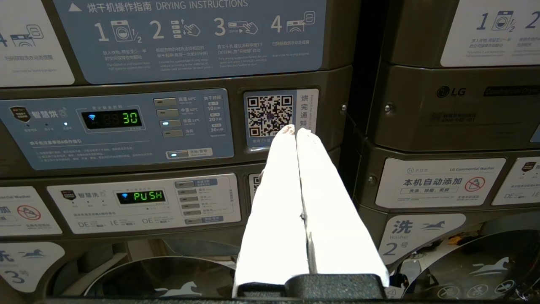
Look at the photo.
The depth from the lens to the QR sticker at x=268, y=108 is 15 inches.
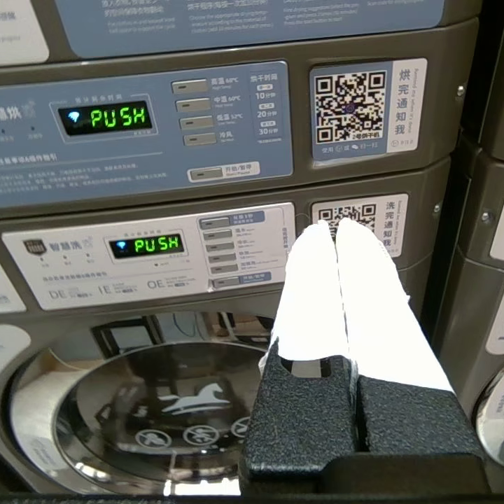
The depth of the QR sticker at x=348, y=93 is 15 inches.
